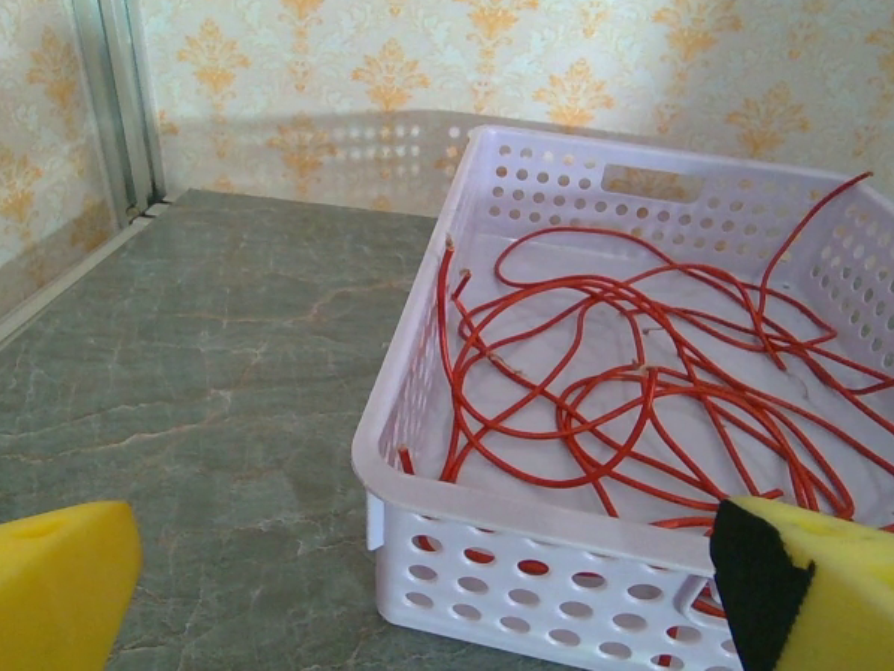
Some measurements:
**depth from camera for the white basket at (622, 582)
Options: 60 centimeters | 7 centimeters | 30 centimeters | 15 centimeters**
15 centimeters

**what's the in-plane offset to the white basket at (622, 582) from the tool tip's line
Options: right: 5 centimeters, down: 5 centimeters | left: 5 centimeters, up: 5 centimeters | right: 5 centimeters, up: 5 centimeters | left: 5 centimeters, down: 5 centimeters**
right: 5 centimeters, down: 5 centimeters

